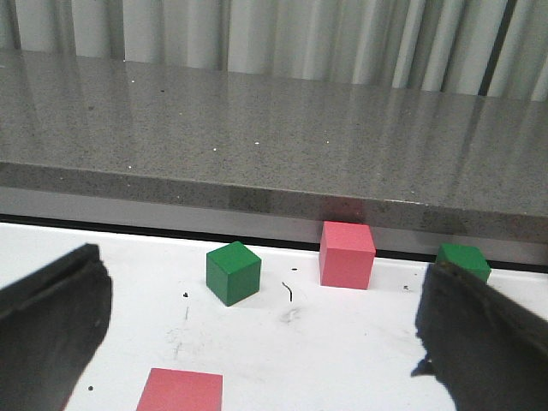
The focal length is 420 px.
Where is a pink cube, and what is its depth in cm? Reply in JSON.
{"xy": [347, 246], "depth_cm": 51.2}
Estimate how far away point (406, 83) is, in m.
1.116
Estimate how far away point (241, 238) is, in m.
0.603
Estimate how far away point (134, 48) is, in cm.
109.6
